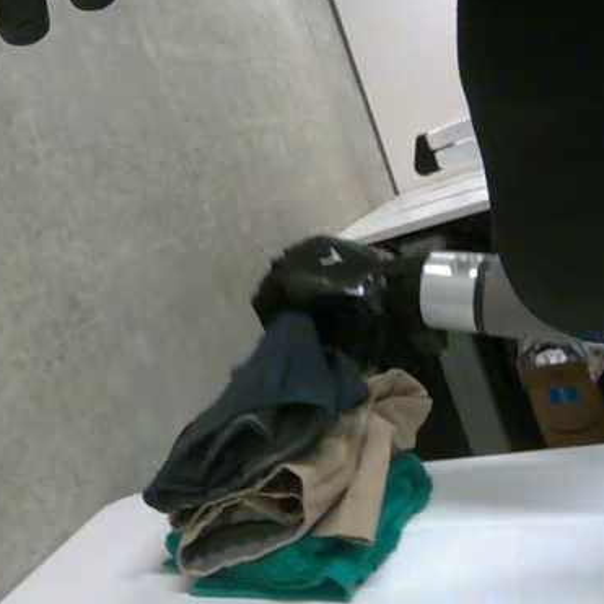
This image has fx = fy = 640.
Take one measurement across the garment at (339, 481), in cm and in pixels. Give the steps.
Physical size ≈ 23.5 cm
Edges: (204, 575), (418, 427)
Size in pixels = sqrt((418 - 204)^2 + (575 - 427)^2) = 260 px
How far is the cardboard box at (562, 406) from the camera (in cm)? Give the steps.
Physical size ≈ 16.8 cm
Edges: (537, 416), (599, 392)
Size in pixels = sqrt((599 - 537)^2 + (416 - 392)^2) = 66 px
Distance = focal length * physical size / size in pixels = 640 * 16.8 / 66 = 162.9 cm
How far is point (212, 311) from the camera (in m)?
1.244
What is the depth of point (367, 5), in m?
2.503
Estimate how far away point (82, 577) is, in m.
0.690
